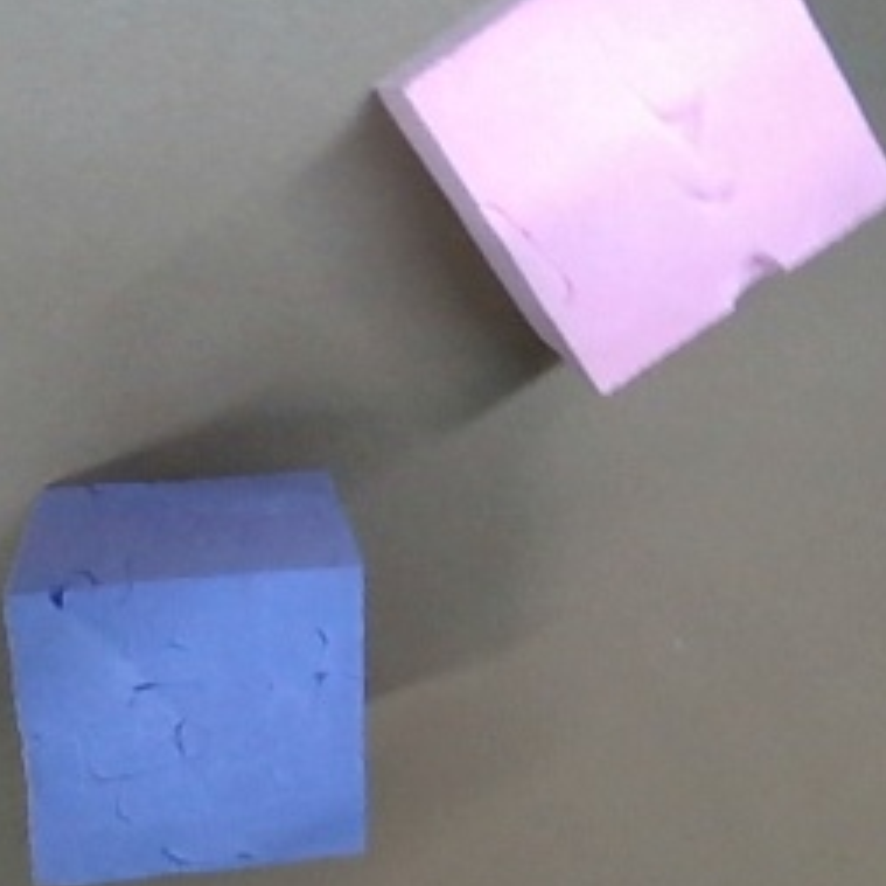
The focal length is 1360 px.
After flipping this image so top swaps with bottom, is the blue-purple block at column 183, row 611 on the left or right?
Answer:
Left
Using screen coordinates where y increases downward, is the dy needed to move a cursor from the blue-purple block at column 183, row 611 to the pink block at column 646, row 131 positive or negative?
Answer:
Negative
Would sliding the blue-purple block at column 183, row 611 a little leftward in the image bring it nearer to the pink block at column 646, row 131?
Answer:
No
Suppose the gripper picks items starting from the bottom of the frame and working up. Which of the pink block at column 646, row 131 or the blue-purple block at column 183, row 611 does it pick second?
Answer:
The pink block
